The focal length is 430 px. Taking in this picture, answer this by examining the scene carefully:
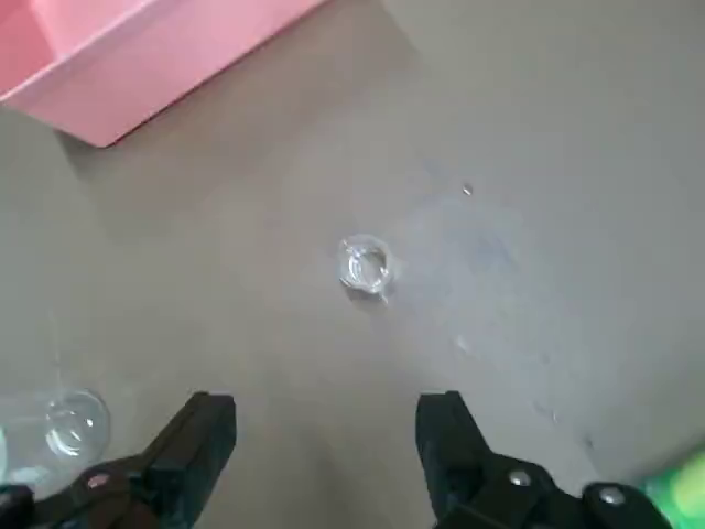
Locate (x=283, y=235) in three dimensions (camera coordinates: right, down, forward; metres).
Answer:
(-0.062, -0.029, 0.365)

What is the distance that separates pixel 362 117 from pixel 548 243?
0.611 feet

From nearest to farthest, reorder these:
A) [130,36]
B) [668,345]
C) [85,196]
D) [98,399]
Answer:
[668,345] < [130,36] < [98,399] < [85,196]

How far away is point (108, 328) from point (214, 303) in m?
0.104

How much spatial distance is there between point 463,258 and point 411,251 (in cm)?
4.1

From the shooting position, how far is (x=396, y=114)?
36.7cm

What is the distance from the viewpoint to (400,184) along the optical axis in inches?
13.94

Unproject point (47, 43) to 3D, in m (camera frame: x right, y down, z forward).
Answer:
(-0.326, -0.239, 0.448)

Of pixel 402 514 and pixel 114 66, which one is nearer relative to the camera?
pixel 402 514

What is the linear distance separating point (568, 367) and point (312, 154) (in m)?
0.266

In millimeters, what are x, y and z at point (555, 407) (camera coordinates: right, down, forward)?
(143, 99, 303)

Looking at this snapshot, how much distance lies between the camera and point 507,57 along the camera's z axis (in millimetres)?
357

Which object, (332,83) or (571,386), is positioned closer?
(571,386)

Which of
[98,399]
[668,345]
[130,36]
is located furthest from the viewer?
[98,399]

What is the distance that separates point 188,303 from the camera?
0.370m

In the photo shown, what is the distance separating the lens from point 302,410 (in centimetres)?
33.5

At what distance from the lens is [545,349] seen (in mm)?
311

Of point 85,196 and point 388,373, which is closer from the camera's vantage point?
point 388,373

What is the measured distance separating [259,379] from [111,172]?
0.251 meters

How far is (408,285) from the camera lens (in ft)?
1.108

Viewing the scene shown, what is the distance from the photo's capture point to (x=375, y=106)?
0.371 m

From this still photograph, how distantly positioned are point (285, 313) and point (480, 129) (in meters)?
0.221

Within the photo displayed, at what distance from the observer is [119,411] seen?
1.193 ft
